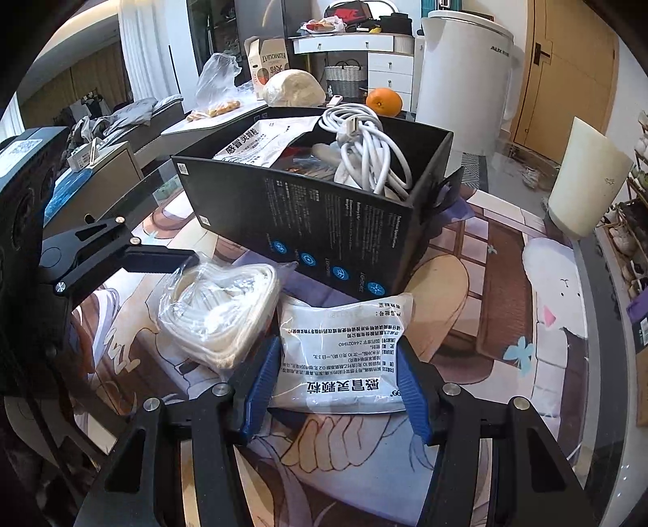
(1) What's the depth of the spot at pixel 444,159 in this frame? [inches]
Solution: I'd estimate 5.5 in.
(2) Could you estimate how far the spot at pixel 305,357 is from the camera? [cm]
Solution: 12.0 cm or so.
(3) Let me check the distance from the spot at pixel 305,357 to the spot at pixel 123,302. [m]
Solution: Roughly 0.165 m in a straight line.
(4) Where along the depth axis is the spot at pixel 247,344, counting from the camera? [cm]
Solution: I'd say 11.0 cm.
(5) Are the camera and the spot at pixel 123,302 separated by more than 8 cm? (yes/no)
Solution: Yes
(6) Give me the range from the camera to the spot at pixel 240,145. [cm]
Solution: 16.2 cm from the camera.
